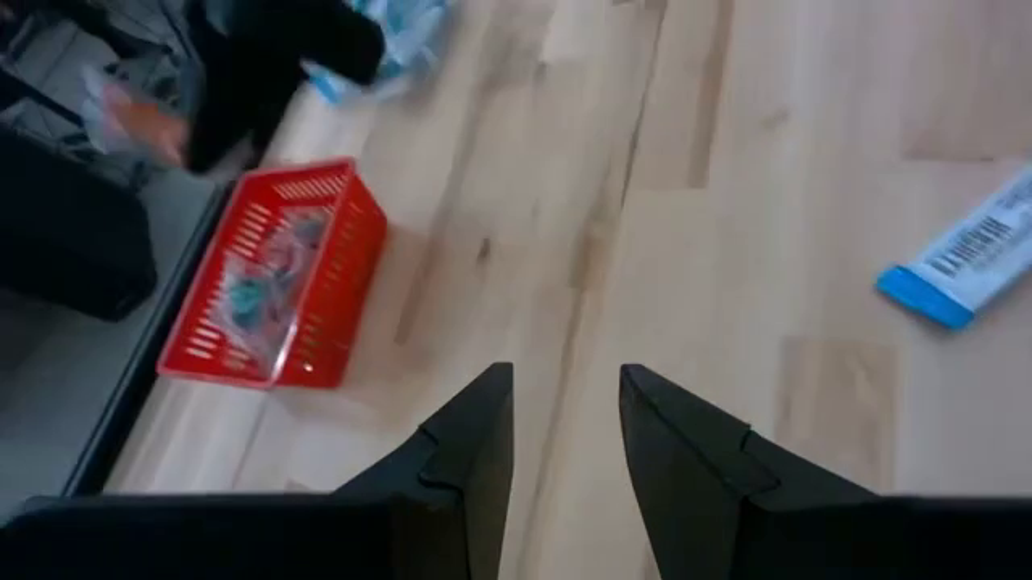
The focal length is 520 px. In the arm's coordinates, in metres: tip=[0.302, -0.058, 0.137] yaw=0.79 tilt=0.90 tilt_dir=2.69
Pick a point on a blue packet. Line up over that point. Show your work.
Blue packet: pixel (971, 255)
Where the gripper would land: (670, 482)
Error right in the image ≈ 0.130 m
Error up in the image ≈ 0.076 m
Image right, in the arm's axes = (cos(yaw), sin(yaw)) = (cos(0.79), sin(0.79)) = (0.704, 0.710)
Image up, in the arm's axes = (-sin(yaw), cos(yaw)) = (-0.710, 0.704)
Move = error right × image right + error up × image up = 0.130 × (0.704, 0.710) + 0.076 × (-0.710, 0.704) = (0.038, 0.146) m
Target = tip + move = (0.302, -0.058) + (0.038, 0.146) = (0.340, 0.088) m
Length of the move = √(0.038² + 0.146²) = 0.151 m
Lined up to begin with (within 0.02 m)? 0.151 ≥ 0.02, so no
